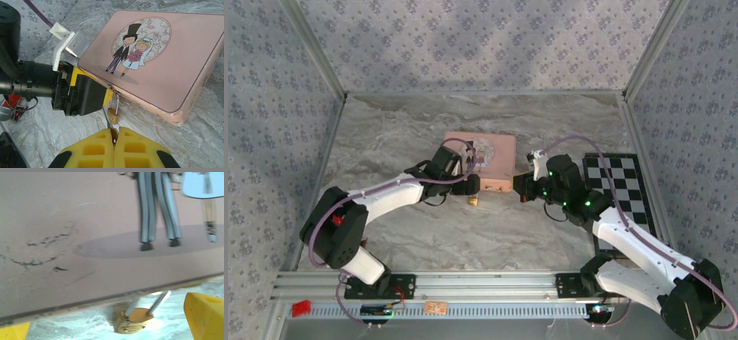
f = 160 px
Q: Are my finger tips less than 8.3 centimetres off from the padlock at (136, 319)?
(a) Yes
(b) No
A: (a) Yes
